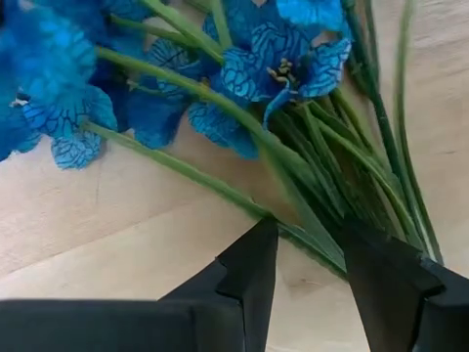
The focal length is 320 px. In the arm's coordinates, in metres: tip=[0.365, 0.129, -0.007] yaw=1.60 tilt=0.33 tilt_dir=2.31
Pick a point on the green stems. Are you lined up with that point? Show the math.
Green stems: pixel (383, 178)
Going straight down, the gripper lands at: (305, 234)
Error right in the image ≈ 0.026 m
Error up in the image ≈ 0.019 m
Image right, in the arm's axes = (cos(yaw), sin(yaw)) = (cos(1.60), sin(1.60)) = (-0.029, 1.000)
Image up, in the arm's axes = (-sin(yaw), cos(yaw)) = (-1.000, -0.029)
Move = error right * image right + error up * image up = 0.026 * (-0.029, 1.000) + 0.019 * (-1.000, -0.029) = (-0.020, 0.025) m
New position = tip + move = (0.365, 0.129) + (-0.020, 0.025) = (0.345, 0.154) m
Distance to move = sqrt((-0.020)^2 + 0.025^2) = 0.032 m
Lined up (within 0.02 m)? 0.032 >= 0.02, so no
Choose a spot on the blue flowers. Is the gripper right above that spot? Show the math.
Blue flowers: pixel (253, 73)
Going straight down, the gripper lands at: (305, 234)
Error right in the image ≈ -0.021 m
Error up in the image ≈ 0.050 m
Image right, in the arm's axes = (cos(yaw), sin(yaw)) = (cos(1.60), sin(1.60)) = (-0.029, 1.000)
Image up, in the arm's axes = (-sin(yaw), cos(yaw)) = (-1.000, -0.029)
Move = error right * image right + error up * image up = -0.021 * (-0.029, 1.000) + 0.050 * (-1.000, -0.029) = (-0.049, -0.022) m
New position = tip + move = (0.365, 0.129) + (-0.049, -0.022) = (0.316, 0.107) m
Distance to move = sqrt((-0.049)^2 + (-0.022)^2) = 0.054 m
Lined up (within 0.02 m)? 0.054 >= 0.02, so no
